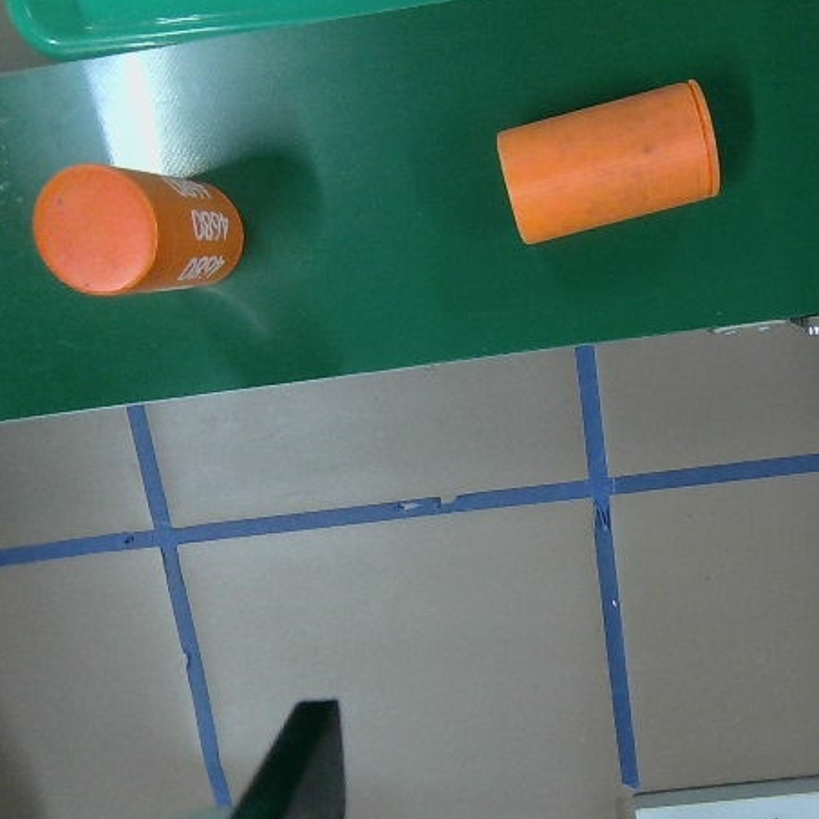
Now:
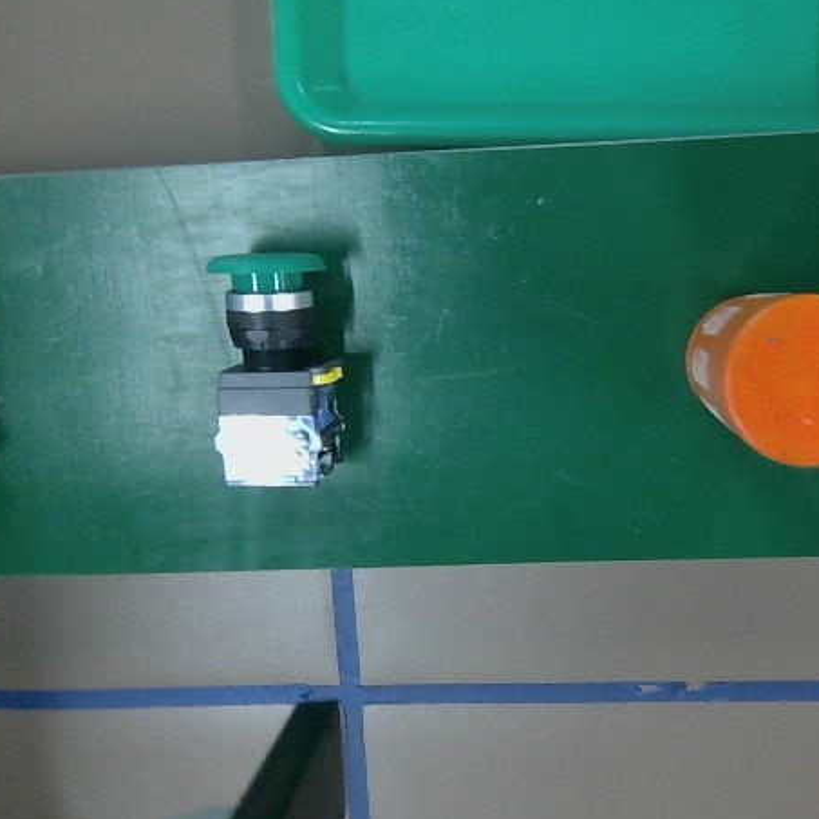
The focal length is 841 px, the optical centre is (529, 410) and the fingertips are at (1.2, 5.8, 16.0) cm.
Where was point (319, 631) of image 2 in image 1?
[130, 482]
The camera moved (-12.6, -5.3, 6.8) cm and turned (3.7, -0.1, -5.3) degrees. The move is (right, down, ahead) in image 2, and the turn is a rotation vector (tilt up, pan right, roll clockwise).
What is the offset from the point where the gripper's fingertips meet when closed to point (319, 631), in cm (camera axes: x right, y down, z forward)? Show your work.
Match in image 1: (130, 482)
Lens distortion: small
With the camera's turn undone = (130, 482) rotated by (-3.7, 0.1, 5.3) degrees = (122, 499)
Shift in x = 122 − 319 = -197 px
Pixels from centre = 122 − 529 = -407 px
Depth = (focal length × move right − pixels from centre × move ahead) ÷ shift = (841 × (-12.6) − (-407) × 6.8) ÷ (-197) = (-10596.6 − (-2767.6)) ÷ (-197) = -7829 ÷ (-197) = 39.7 cm
Right of the camera = (x − centre x) × depth ÷ focal length = (319 − 529) × 39.7 ÷ 841 = -9.9 cm
Down from the camera = (y − centre y) × depth ÷ focal length = (631 − 410) × 39.7 ÷ 841 = 10.4 cm
From the fingertips = (right, down, depth) − fingertips = (-9.9, 10.4, 39.7) − (1.2, 5.8, 16.0) = (-11.1, 4.6, 23.7) cm
Would the fingertips close on that exact spot? no
